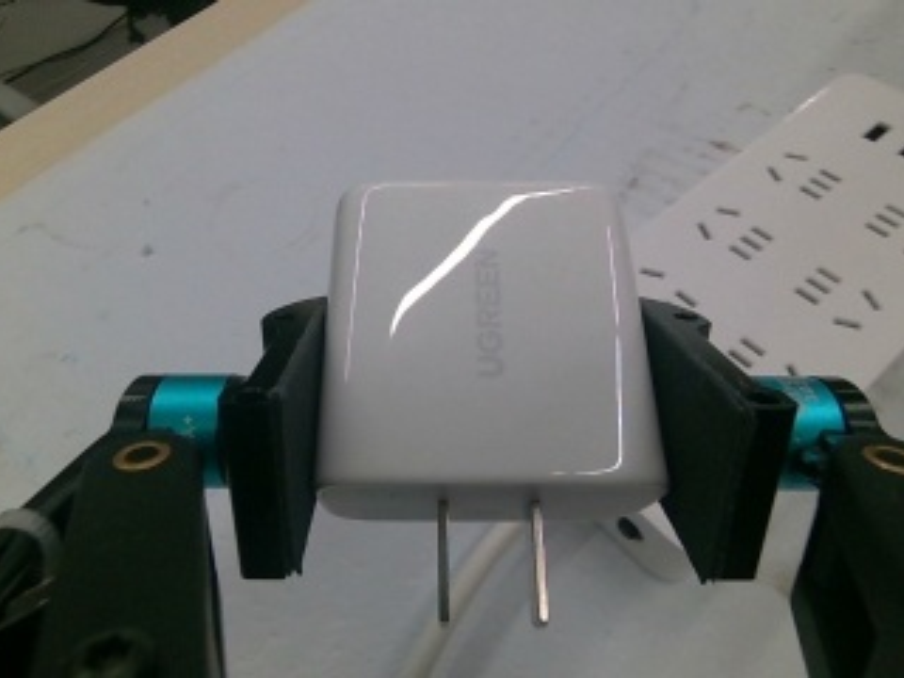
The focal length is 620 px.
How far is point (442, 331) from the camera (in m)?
0.094
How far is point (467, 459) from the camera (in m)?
0.086
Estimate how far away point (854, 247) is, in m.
0.208
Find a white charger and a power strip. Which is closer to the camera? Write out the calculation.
White charger: at (487, 411), depth ≈ 8.9 cm
Power strip: at (834, 235), depth ≈ 21.1 cm
Compare the depths: 8.9 < 21.1
Closer to the camera: white charger
